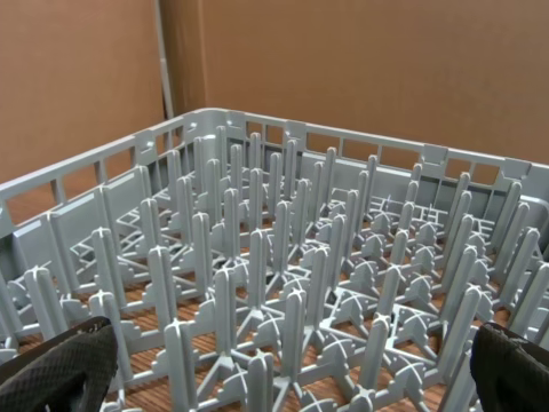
Which one is farther, camera-wise: the spot at (359, 187) or the spot at (34, 259)? Answer: The spot at (359, 187) is more distant.
The spot at (474, 84) vs the spot at (214, 371), which is nearer the lens? Answer: the spot at (214, 371)
How far back from the lens is the spot at (533, 103)? Roughly is fine. Answer: Maybe 48 centimetres.
What depth does the camera see the spot at (358, 372) at? Roughly is fine. Answer: About 27 centimetres from the camera.
What's the z-distance of the spot at (485, 97) from the camera? Roughly is fine. Answer: About 50 centimetres.
